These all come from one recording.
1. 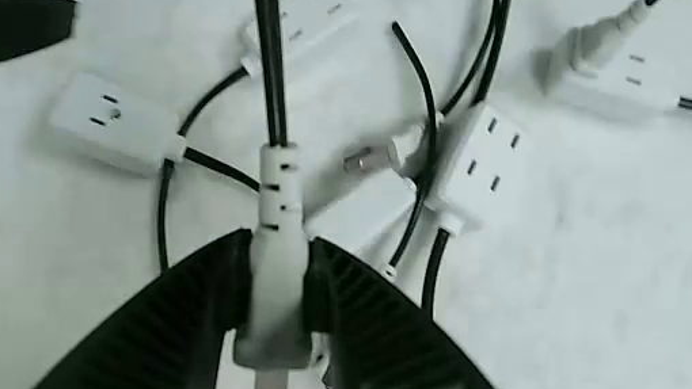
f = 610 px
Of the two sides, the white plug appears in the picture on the left.
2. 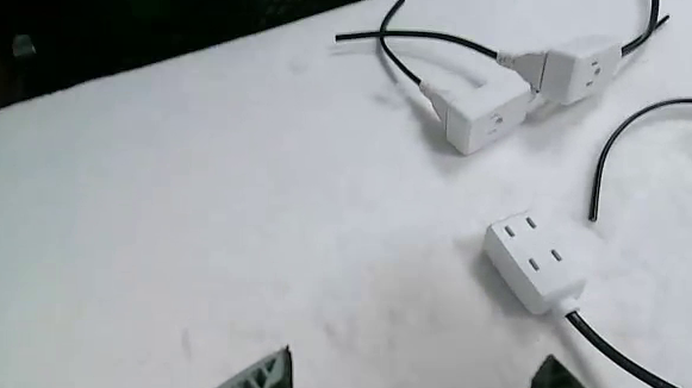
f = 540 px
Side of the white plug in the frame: right.
